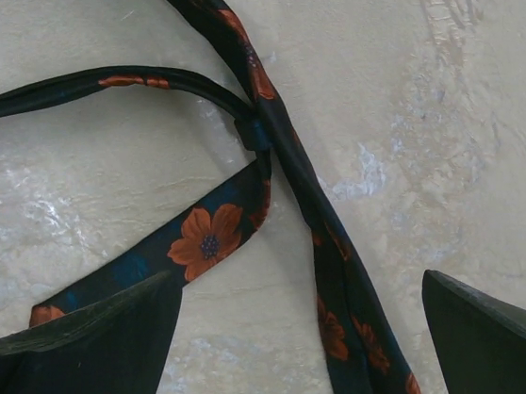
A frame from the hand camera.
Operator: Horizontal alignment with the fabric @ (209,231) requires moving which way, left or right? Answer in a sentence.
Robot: Pretty sure it's left.
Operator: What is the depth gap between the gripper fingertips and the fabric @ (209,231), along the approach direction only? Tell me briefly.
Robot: Something like 56 millimetres.
